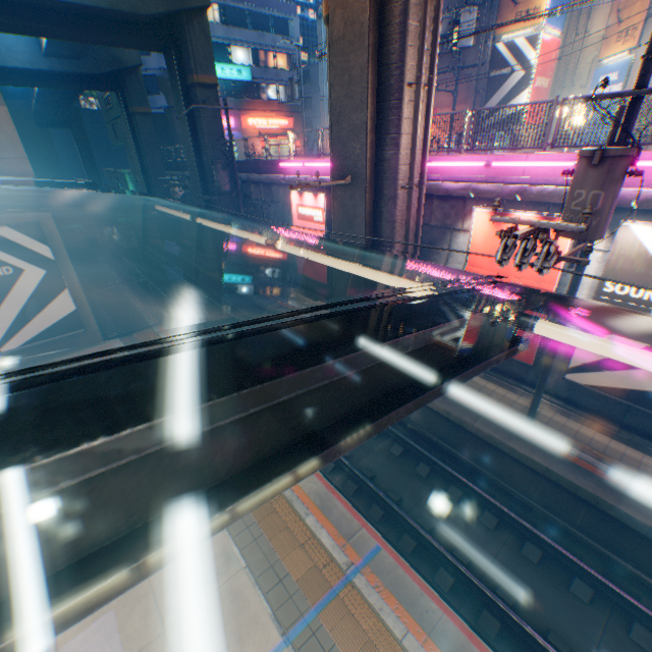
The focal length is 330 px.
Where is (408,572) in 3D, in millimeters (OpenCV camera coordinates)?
(1611, 4832, 6402)

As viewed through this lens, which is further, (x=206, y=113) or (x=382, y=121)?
(x=206, y=113)

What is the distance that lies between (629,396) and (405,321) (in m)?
10.5

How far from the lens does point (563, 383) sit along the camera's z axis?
32.9 ft

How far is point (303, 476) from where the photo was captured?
844 millimetres

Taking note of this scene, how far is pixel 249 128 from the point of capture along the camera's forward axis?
37.2m

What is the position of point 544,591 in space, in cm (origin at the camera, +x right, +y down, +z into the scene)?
(473, 574, 705)

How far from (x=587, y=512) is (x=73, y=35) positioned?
1017 inches

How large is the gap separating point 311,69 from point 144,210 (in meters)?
50.0

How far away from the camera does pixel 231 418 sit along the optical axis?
24.7 inches

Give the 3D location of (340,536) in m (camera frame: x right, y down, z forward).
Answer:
(0.32, 4.54, 7.04)

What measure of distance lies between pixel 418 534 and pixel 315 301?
41.0 feet

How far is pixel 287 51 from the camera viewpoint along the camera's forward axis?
1457 inches

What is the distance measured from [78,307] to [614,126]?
17.8 meters

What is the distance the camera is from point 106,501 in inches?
23.6

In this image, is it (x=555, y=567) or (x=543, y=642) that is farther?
(x=555, y=567)

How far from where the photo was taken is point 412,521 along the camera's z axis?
26.7 ft

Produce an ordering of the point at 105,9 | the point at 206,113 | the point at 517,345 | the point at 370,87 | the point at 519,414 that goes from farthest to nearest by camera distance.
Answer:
1. the point at 206,113
2. the point at 105,9
3. the point at 519,414
4. the point at 370,87
5. the point at 517,345

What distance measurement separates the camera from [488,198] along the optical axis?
977 cm

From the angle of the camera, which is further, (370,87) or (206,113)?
(206,113)

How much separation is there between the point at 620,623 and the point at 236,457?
10118 millimetres

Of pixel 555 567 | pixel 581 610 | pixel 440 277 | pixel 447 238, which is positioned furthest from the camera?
pixel 447 238

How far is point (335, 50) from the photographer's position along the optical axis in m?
9.25
